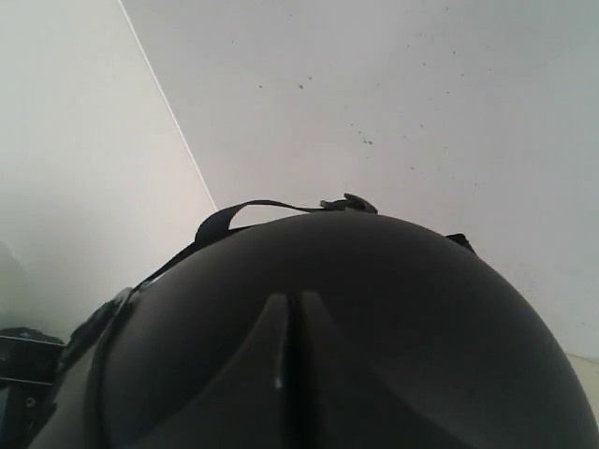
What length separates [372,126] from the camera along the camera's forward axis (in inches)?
26.45

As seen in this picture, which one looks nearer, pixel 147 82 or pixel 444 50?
pixel 444 50

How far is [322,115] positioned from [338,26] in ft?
0.49

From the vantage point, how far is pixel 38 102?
2.456 ft

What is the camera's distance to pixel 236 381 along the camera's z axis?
7.7cm

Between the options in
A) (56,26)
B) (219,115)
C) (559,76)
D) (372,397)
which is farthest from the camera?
(219,115)

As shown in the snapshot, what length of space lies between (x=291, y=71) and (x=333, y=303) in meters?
0.64

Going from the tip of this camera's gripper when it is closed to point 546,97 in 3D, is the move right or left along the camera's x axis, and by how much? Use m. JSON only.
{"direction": "right", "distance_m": 0.260}

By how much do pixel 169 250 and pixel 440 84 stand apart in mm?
692

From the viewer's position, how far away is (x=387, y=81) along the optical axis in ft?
2.01

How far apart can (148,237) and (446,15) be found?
28.26 inches

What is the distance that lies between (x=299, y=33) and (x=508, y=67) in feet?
0.98

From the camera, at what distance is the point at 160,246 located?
998mm

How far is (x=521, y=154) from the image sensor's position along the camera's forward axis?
542 millimetres

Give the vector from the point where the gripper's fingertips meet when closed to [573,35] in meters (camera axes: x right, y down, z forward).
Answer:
(0.260, -0.191, 0.319)

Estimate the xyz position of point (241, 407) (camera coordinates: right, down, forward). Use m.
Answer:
(-0.008, 0.030, 0.069)

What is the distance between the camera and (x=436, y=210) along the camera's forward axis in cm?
67.9

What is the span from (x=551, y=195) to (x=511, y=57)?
6.68 inches

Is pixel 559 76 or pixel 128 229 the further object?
pixel 128 229

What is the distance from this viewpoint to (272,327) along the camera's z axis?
0.10 m

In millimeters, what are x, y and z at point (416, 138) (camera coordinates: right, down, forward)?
(161, -89, 633)

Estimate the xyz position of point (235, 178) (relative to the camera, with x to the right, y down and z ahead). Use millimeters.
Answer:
(-140, -57, 1026)

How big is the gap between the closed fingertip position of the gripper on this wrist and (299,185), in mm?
757

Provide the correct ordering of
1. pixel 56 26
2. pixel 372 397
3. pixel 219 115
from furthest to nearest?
pixel 219 115 > pixel 56 26 > pixel 372 397

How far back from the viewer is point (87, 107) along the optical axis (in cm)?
81.6

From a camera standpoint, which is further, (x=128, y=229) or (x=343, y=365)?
(x=128, y=229)

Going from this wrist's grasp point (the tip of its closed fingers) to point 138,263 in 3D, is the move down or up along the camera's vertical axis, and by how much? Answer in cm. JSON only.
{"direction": "down", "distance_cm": 9.3}
